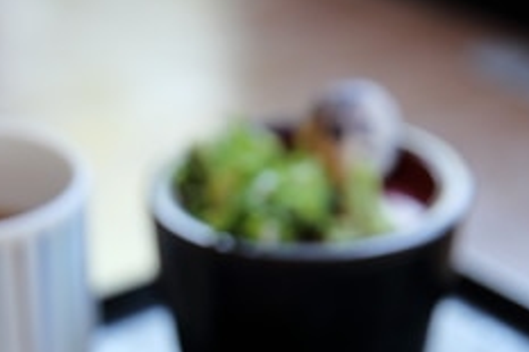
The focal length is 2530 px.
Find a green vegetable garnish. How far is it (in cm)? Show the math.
Pixel: (278, 189)
Opposite edges: (178, 169), (387, 212)
Size in the image = sqrt((387 - 178)^2 + (212 - 169)^2) = 213 px
Real size: about 5.8 cm
Depth = focal length * real size / size in the image = 2530 * 5.8 / 213 = 68.9 cm
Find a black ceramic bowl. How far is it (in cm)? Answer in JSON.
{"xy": [314, 312], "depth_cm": 65.7}
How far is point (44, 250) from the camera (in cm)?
66.0
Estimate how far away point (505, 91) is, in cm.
92.2
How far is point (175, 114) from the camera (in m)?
0.925
